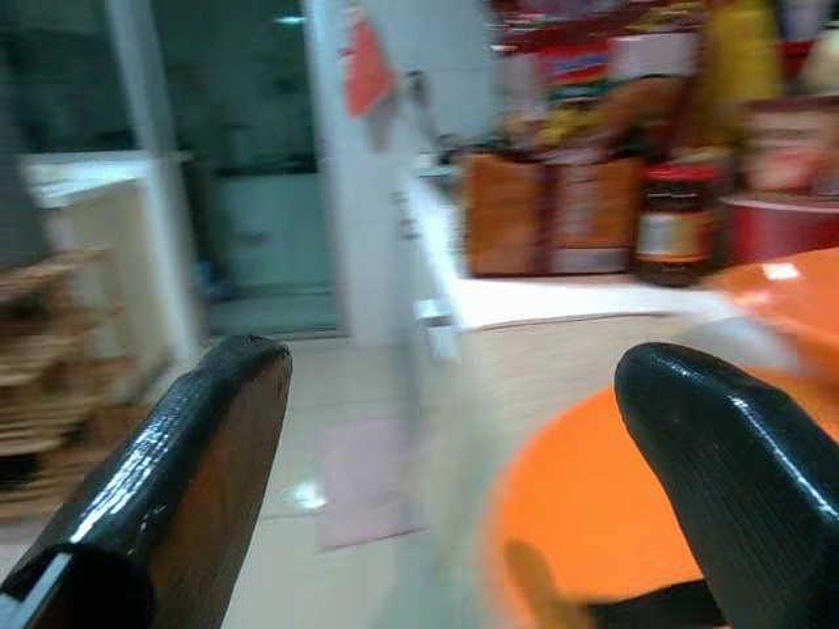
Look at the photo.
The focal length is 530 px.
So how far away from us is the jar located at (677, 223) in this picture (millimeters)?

Roughly 484 mm.

